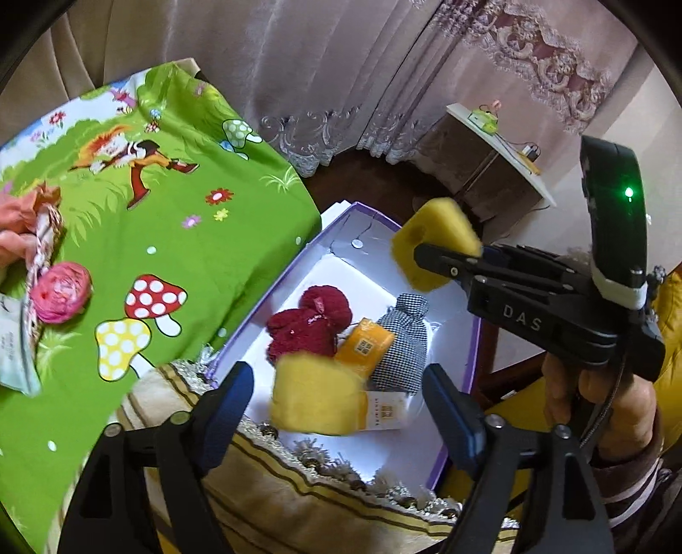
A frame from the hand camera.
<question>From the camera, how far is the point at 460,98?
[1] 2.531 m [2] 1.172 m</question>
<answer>2</answer>
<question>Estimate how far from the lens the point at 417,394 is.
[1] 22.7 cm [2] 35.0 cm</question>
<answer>2</answer>
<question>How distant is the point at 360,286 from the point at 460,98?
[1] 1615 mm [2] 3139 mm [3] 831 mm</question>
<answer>1</answer>
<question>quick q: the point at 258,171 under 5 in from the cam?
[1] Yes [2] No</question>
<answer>2</answer>
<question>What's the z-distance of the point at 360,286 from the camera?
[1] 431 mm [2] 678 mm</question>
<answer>1</answer>
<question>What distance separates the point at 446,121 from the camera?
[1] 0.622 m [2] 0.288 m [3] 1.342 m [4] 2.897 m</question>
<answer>3</answer>
